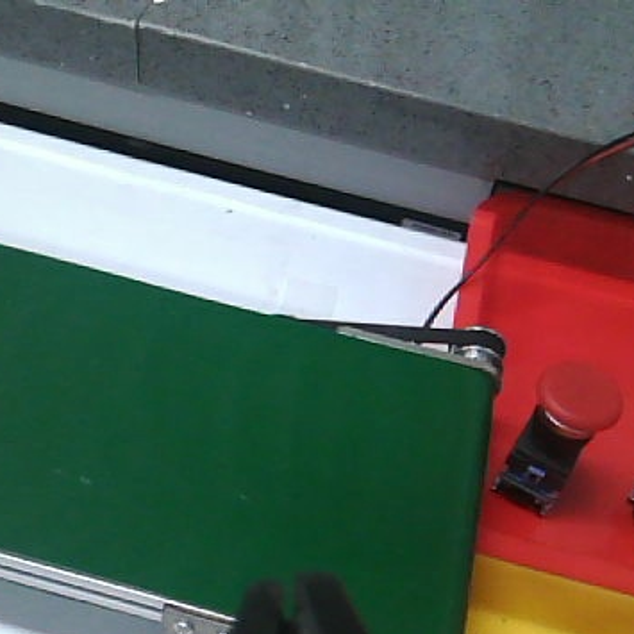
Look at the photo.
Not the length, the width: how wide is the red button near <581, 397>? Roughly is fine. Tell me briefly. 4cm or so.
Now find how far the red button near <581, 397> is from the red tray near <572, 290>. Roughly is fine. Tell me briefly. Just about 17cm.
What's the range from the camera to the red button near <581, 397>? Roughly is fine. Tell me briefly. Looks like 39cm.
